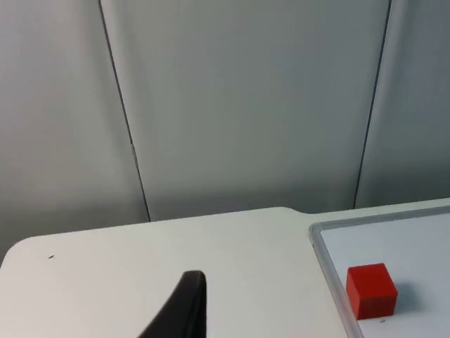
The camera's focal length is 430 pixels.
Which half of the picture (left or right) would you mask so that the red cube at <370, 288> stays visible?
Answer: left
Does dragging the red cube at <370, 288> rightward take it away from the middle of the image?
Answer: yes
